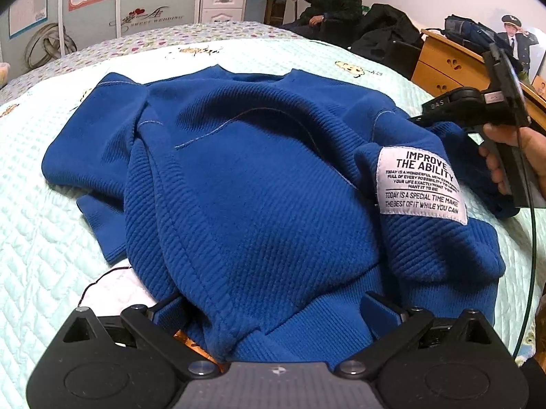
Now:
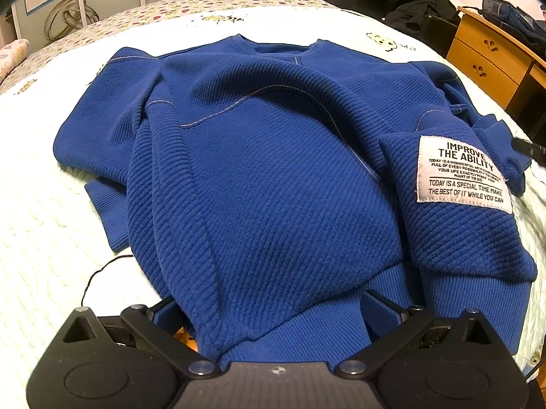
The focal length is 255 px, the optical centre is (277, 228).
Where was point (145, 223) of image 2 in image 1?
[144, 231]
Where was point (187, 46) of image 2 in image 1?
[168, 76]
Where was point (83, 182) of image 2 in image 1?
[74, 199]
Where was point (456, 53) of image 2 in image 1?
[420, 75]
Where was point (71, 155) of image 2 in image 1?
[62, 172]
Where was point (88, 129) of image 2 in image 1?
[76, 150]
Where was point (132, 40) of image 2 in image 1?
[114, 70]
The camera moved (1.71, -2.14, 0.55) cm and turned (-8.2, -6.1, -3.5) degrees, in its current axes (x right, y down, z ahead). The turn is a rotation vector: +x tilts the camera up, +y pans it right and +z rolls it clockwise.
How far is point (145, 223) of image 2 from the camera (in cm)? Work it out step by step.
Same point in image 1: (144, 231)
Lens distortion: too large to triangulate
Depth ≈ 15.6 cm
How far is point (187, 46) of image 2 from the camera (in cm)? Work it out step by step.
Same point in image 1: (168, 76)
Lens distortion: too large to triangulate
Depth ≈ 35.5 cm
